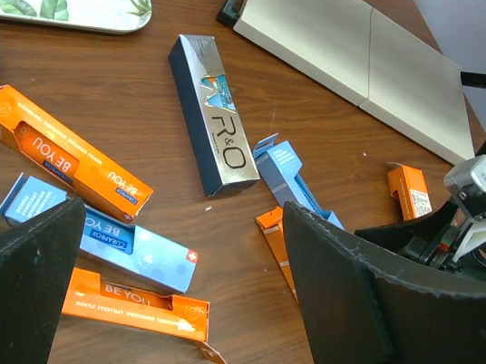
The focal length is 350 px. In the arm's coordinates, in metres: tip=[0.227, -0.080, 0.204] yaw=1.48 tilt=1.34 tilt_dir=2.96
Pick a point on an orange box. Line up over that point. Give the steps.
Orange box: pixel (96, 300)
Spot straight below the gripper: (109, 269)
Gap right in the picture ≈ -0.010 m
Gap up in the picture ≈ -0.025 m
Picture right, in the arm's axes = (cos(yaw), sin(yaw)) = (cos(1.48), sin(1.48)) = (0.091, 0.996)
Picture up, in the arm's axes = (-sin(yaw), cos(yaw)) = (-0.996, 0.091)
Move = gap right × picture right + gap up × picture up = -0.010 × (0.091, 0.996) + (-0.025) × (-0.996, 0.091) = (0.024, -0.012) m
Target = tip + move = (0.227, -0.080) + (0.024, -0.012) = (0.251, -0.092) m
Distance to move = √(0.024² + (-0.012)²) = 0.027 m
Lined up before the move (within 0.02 m)? 0.027 ≥ 0.02, so no
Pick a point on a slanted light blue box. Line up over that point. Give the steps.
Slanted light blue box: pixel (279, 165)
Spot straight below the gripper: (109, 269)
Gap right in the picture ≈ 0.175 m
Gap up in the picture ≈ 0.122 m
Picture right, in the arm's axes = (cos(yaw), sin(yaw)) = (cos(1.48), sin(1.48)) = (0.091, 0.996)
Picture up, in the arm's axes = (-sin(yaw), cos(yaw)) = (-0.996, 0.091)
Move = gap right × picture right + gap up × picture up = 0.175 × (0.091, 0.996) + 0.122 × (-0.996, 0.091) = (-0.106, 0.185) m
Target = tip + move = (0.227, -0.080) + (-0.106, 0.185) = (0.121, 0.105) m
Distance to move = √((-0.106)² + 0.185²) = 0.213 m
Lined up before the move (within 0.02 m)? 0.213 ≥ 0.02, so no
